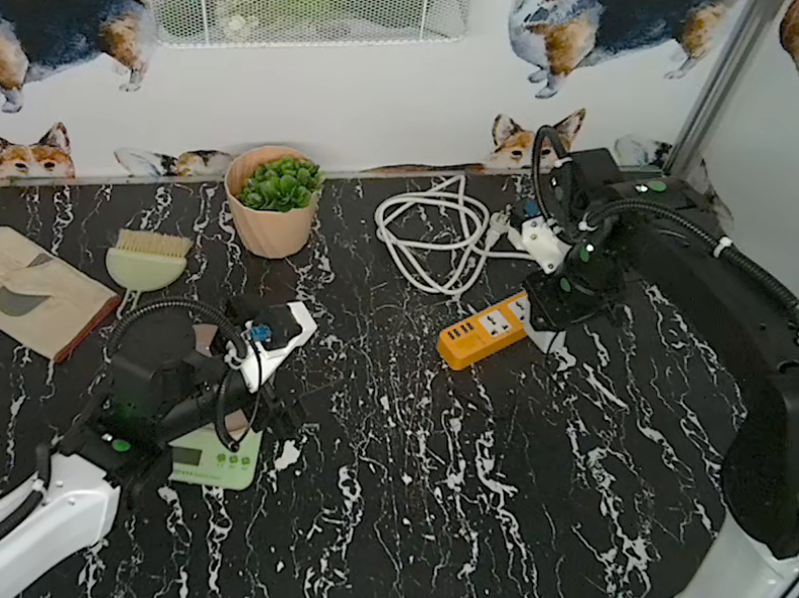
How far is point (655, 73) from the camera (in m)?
1.15
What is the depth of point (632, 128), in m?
1.23
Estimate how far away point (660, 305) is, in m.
1.08
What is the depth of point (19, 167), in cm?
126.0
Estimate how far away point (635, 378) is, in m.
1.00
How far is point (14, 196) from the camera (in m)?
1.24
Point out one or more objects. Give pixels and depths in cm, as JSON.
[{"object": "pink pot with green plant", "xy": [272, 189], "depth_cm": 104.4}, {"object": "beige work glove", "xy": [47, 305], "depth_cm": 107.9}]
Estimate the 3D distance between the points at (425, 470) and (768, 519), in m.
0.45
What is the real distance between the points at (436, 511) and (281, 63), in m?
0.65
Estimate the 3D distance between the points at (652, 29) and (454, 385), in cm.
58.7
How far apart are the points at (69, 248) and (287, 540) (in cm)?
55.6
